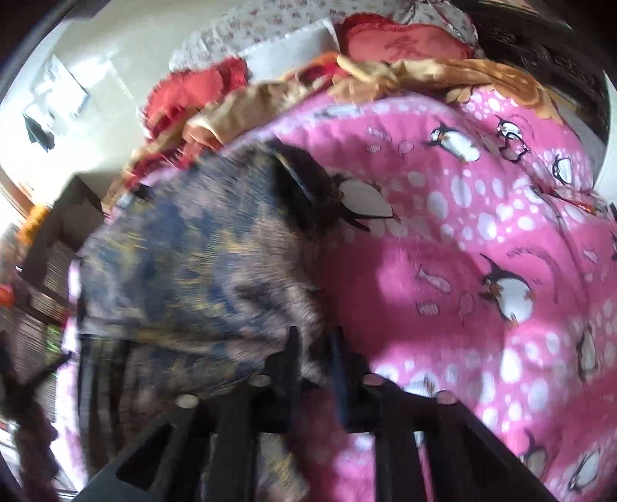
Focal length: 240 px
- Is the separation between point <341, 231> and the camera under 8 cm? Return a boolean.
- false
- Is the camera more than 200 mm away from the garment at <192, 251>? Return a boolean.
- false
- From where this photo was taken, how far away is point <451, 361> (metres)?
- 0.113 m
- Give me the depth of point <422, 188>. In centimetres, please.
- 15.5 cm
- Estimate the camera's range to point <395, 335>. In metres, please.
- 0.126 m
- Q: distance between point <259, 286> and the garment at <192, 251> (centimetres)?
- 6.5 cm
